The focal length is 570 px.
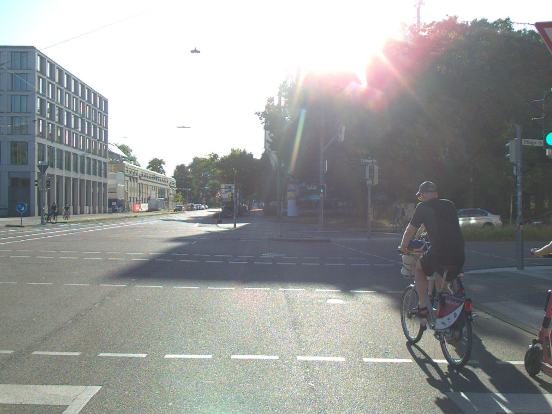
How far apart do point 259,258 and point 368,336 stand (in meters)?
10.2

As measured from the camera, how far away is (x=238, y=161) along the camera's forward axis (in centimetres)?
7537

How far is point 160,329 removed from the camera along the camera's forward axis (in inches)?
289

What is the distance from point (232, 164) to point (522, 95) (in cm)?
4218

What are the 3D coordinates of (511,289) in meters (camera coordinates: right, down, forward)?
(4.50, 1.50, 10.91)

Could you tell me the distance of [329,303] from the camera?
9507 mm

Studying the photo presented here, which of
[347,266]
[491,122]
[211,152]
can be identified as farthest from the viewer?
[211,152]

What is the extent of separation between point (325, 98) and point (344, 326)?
38824 millimetres

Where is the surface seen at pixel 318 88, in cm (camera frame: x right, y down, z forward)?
(396, -1050, 5288)

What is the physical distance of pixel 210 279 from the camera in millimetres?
12471

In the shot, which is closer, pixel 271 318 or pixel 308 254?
pixel 271 318

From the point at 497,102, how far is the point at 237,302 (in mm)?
38532

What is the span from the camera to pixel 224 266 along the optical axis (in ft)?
49.4

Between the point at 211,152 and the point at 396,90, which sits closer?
the point at 396,90

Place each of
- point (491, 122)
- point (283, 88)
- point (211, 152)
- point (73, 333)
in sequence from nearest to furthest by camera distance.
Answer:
1. point (73, 333)
2. point (491, 122)
3. point (283, 88)
4. point (211, 152)

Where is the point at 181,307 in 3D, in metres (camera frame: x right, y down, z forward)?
(-1.46, 1.48, 8.81)

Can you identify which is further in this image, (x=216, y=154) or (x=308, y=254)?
(x=216, y=154)

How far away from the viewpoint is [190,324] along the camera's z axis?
7632 mm

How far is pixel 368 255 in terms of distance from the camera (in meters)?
18.5

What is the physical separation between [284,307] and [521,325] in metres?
3.49

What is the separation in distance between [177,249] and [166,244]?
6.91ft

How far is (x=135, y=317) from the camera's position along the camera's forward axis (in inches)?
318

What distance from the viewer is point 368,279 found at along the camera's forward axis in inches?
507
